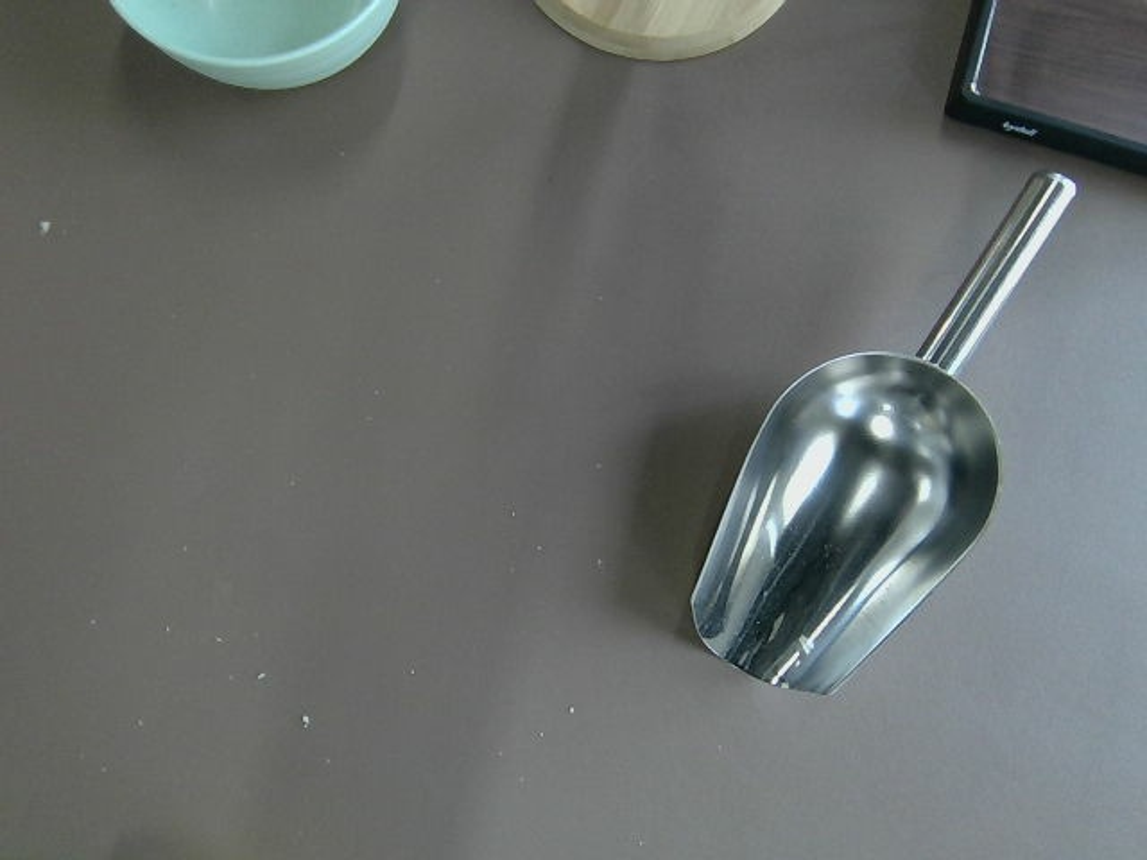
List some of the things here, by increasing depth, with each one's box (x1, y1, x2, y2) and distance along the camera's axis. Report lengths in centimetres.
1. metal scoop: [692, 172, 1075, 693], 35.1 cm
2. black digital scale: [946, 0, 1147, 172], 39.7 cm

